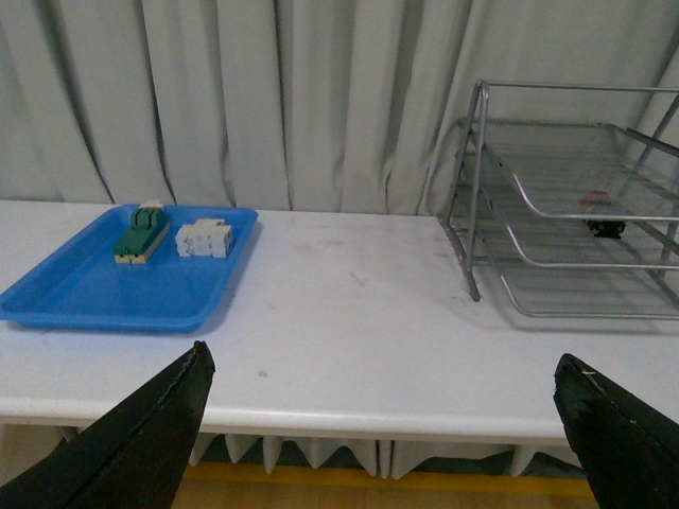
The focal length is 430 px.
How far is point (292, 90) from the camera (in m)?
0.673
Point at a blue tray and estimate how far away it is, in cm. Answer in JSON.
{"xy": [97, 287], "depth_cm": 58.0}
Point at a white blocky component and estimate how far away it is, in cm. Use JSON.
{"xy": [204, 239], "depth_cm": 65.2}
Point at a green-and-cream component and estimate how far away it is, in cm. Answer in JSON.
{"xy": [141, 234], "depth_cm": 66.5}
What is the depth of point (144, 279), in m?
0.600
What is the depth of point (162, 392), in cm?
8.0
